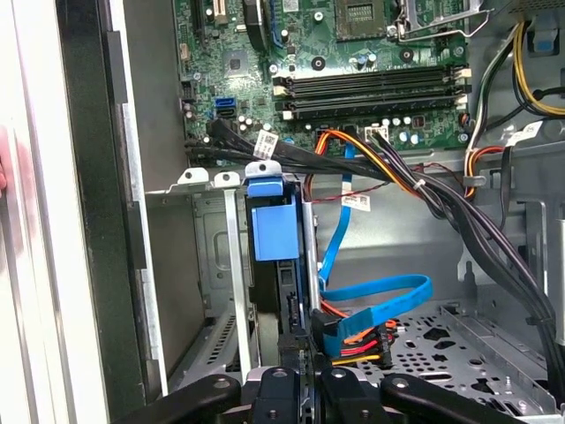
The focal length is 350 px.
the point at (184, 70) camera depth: 30.3 cm
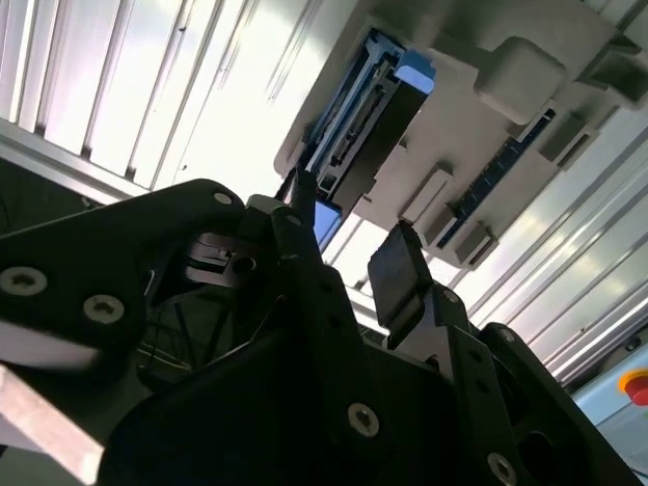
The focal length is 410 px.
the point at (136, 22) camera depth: 30.4 cm
